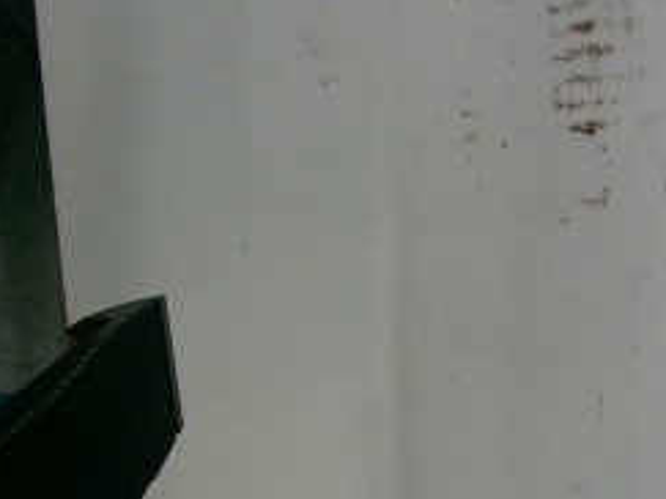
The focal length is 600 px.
Estimate how far from the lens the white sheet at (431, 363) is. (in mm) A rough figure will do.

About 267 millimetres

Farther one, the spot at pixel (604, 132) or the spot at pixel (34, 67)?

The spot at pixel (34, 67)

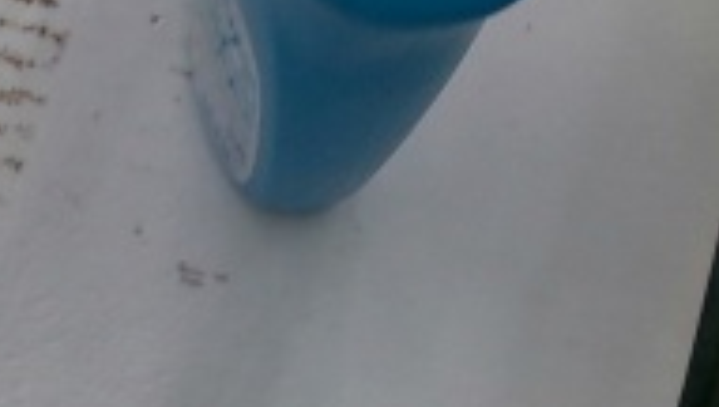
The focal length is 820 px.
Estimate how far from the lens the spot at pixel (159, 171) is. (in mm) A rough figure will do.

About 255 millimetres

Farther one, the spot at pixel (254, 322) or the spot at pixel (671, 47)?

The spot at pixel (671, 47)

